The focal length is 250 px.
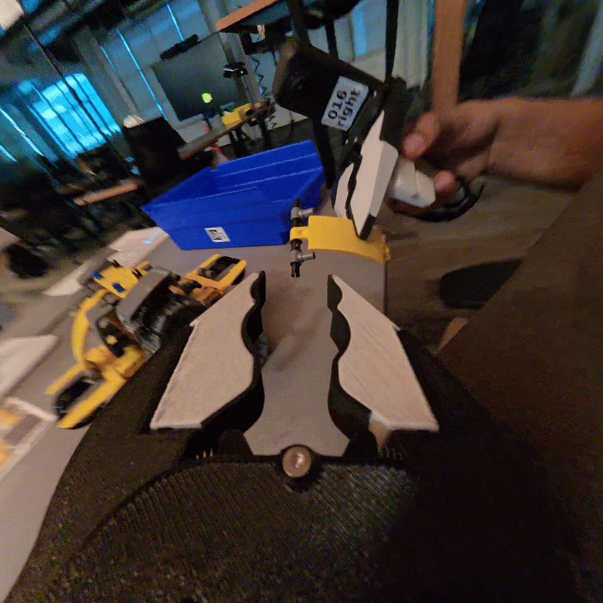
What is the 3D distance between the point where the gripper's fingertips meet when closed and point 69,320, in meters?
0.534

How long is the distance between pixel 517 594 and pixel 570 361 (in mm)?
108

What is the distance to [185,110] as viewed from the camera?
4968 millimetres

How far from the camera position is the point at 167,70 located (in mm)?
4613

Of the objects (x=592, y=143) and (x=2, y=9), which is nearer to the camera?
(x=592, y=143)

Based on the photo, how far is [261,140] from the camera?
470.6 centimetres

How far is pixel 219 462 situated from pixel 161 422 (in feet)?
0.070

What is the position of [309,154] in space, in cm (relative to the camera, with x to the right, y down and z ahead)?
(1.5, -28.8, 49.5)

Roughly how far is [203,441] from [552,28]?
15.908 ft

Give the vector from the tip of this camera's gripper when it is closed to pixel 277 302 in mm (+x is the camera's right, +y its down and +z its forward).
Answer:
(-31, 16, 171)

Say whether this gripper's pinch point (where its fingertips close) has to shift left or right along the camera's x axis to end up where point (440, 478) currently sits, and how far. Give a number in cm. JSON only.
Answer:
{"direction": "right", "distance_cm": 2.9}

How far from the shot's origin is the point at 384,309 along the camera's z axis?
26.3 centimetres

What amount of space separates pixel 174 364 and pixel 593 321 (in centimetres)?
16.2

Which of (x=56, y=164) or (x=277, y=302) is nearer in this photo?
(x=277, y=302)

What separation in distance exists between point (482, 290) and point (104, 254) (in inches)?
34.25

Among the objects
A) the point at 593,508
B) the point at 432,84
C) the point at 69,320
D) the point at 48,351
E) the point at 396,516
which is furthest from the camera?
the point at 432,84

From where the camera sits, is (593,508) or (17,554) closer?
(593,508)

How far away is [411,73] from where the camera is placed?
4458 millimetres

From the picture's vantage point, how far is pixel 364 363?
0.261ft

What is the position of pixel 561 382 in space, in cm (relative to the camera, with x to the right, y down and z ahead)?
(11.0, 3.4, 10.7)

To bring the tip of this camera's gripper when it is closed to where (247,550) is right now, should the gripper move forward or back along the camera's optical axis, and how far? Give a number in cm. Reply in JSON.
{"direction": "back", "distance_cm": 11.2}

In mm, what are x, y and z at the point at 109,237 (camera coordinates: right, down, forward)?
(-2756, -917, 3631)

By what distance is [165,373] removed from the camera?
0.249 ft

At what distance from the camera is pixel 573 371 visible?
10.4cm

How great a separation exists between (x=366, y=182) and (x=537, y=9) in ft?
15.296

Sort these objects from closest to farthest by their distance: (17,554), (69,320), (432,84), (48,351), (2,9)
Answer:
(17,554)
(48,351)
(69,320)
(2,9)
(432,84)

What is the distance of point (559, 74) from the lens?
2851 millimetres
